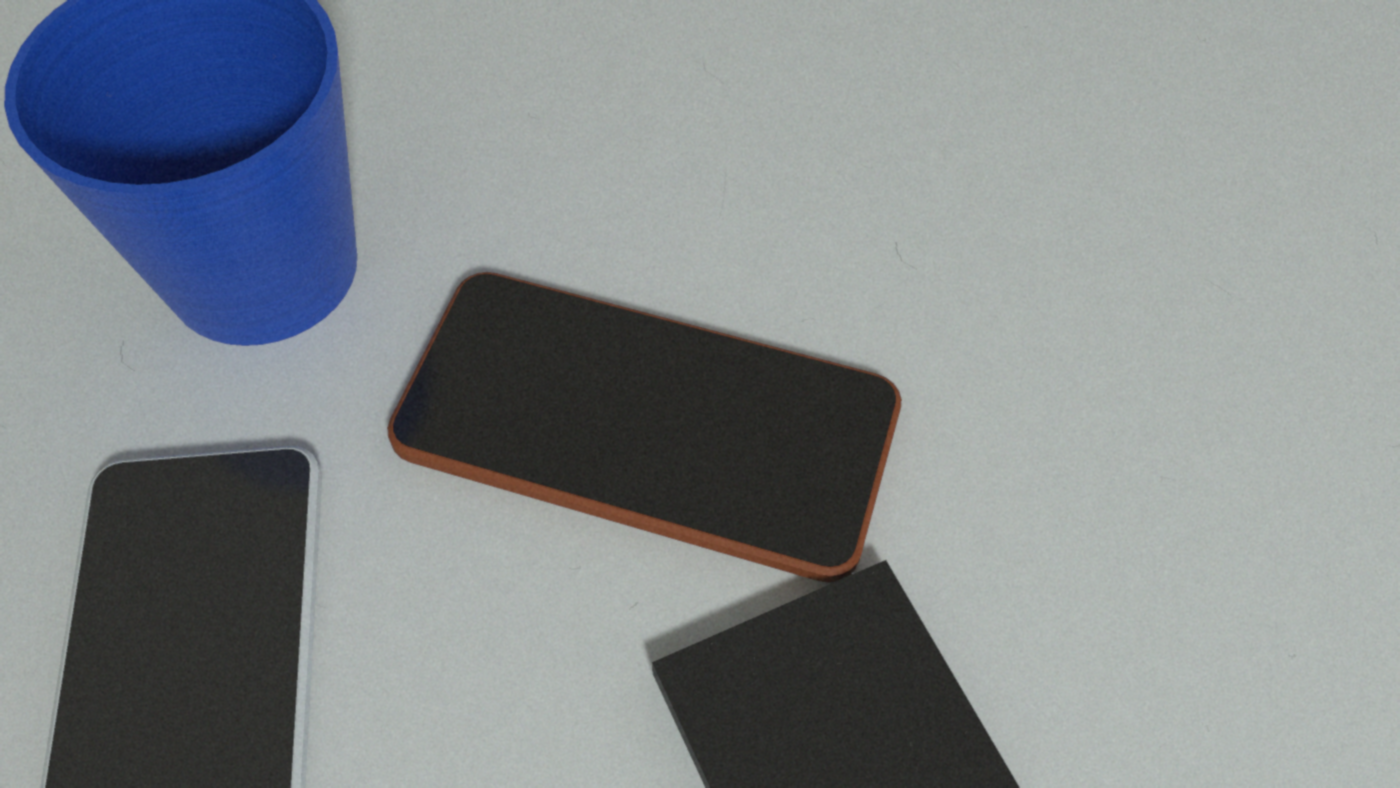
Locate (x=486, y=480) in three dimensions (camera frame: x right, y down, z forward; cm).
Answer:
(-6.5, 2.6, 39.8)

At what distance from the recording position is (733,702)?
0.358 metres

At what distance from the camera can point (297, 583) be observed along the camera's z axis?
0.376m

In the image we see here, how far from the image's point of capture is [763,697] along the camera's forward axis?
35.9 centimetres

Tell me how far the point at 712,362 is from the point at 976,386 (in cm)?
8.6

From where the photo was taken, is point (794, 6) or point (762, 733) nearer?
point (762, 733)

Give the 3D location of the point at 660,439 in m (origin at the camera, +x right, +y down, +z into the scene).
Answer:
(-0.012, 0.014, 0.403)

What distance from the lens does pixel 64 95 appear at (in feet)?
1.265

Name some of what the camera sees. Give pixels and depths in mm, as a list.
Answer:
- phone (651, 424): 405 mm

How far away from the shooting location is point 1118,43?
19.96 inches

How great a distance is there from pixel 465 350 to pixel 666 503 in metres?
0.084

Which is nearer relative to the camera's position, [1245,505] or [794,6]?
[1245,505]

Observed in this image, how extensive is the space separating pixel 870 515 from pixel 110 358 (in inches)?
9.80

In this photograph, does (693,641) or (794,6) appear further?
(794,6)

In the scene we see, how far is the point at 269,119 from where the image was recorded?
1.417 ft

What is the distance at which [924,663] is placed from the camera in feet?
1.195

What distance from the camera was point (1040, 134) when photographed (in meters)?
0.482

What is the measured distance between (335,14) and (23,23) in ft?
0.390
